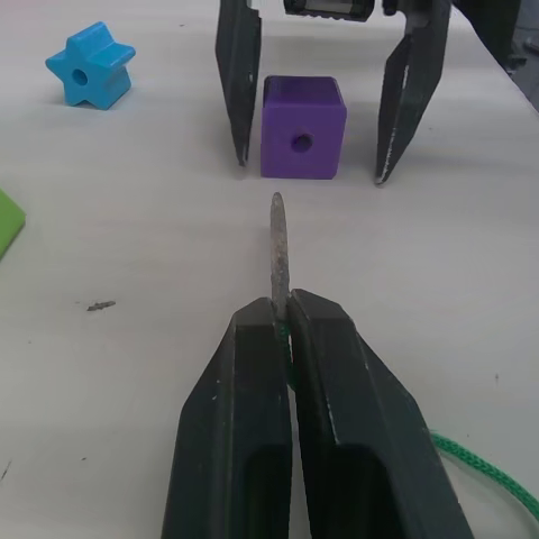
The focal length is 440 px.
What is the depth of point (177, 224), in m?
0.15
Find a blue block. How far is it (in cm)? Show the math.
Location: (91, 70)
Edges: (65, 96), (118, 43)
Size in pixels = sqrt((118 - 65)^2 + (96 - 43)^2) = 75 px
Physical size ≈ 3.7 cm
Depth = focal length * physical size / size in pixels = 440 * 3.7 / 75 = 21.7 cm
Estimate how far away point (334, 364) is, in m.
0.07
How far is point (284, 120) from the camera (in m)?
0.15
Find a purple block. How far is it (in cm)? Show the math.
Location: (303, 107)
Edges: (302, 178), (305, 77)
Size in pixels = sqrt((305 - 302)^2 + (178 - 77)^2) = 101 px
Physical size ≈ 3.8 cm
Depth = focal length * physical size / size in pixels = 440 * 3.8 / 101 = 16.6 cm
